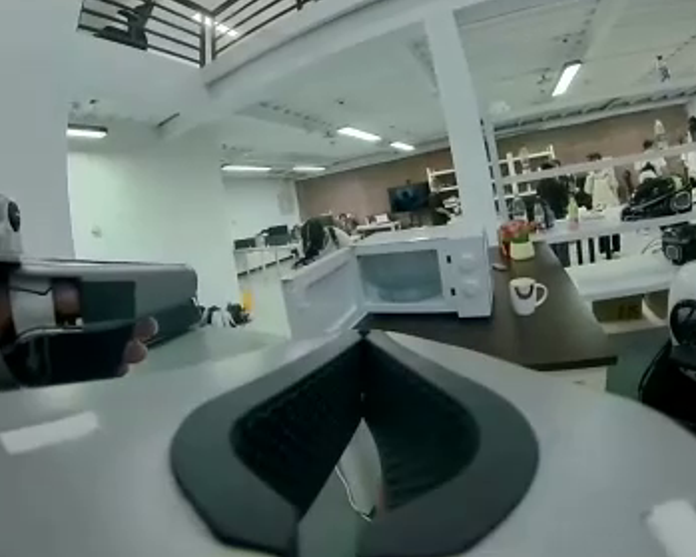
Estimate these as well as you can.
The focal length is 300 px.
**What's the distance to the cup near (x=527, y=292) from the camera position?
A) 1590 mm
B) 763 mm**
B

**Work out how far pixel (x=509, y=262) is from the camera's viewpoint.
A) 1285 mm
B) 2001 mm**
A

**What is the distance between the camera and pixel (x=302, y=32)?
A) 1825 mm
B) 3926 mm
C) 8443 mm**
A

